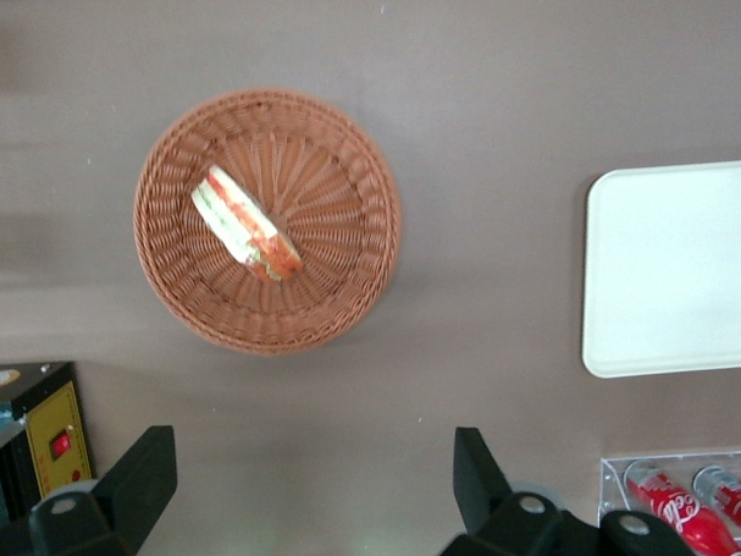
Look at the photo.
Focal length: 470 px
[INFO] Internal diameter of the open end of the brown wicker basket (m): 0.275
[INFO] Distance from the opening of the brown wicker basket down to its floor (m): 0.046
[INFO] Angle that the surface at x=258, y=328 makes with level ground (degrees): 57
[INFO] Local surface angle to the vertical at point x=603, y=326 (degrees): 90
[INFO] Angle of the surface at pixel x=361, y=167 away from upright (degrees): 34
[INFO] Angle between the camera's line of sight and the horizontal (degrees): 78
